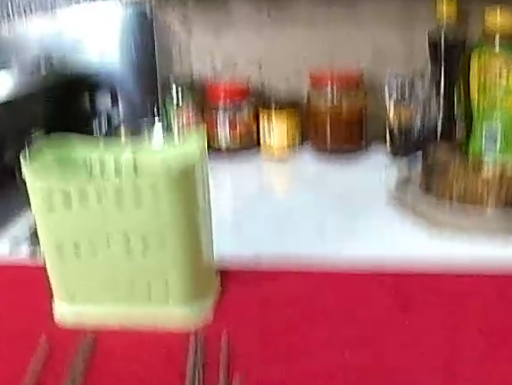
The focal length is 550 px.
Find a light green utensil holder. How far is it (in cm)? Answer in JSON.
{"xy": [121, 210], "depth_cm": 40.5}
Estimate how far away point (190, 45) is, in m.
0.861
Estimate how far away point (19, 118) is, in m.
0.707
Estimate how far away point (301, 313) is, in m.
0.447
